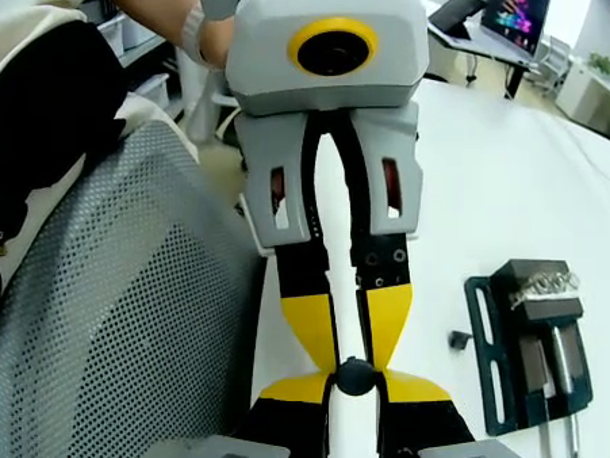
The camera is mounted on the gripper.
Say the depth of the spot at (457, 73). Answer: ~236.6 cm
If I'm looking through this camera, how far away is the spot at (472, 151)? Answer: ~36.9 cm
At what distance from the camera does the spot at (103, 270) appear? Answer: ~14.4 cm
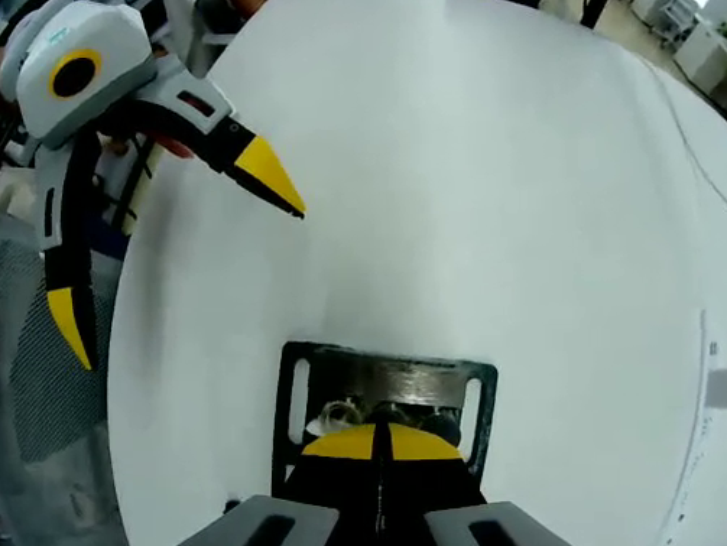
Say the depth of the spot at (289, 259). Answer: ~20.6 cm
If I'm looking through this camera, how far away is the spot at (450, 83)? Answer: ~23.8 cm
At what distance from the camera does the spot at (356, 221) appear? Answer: ~20.8 cm
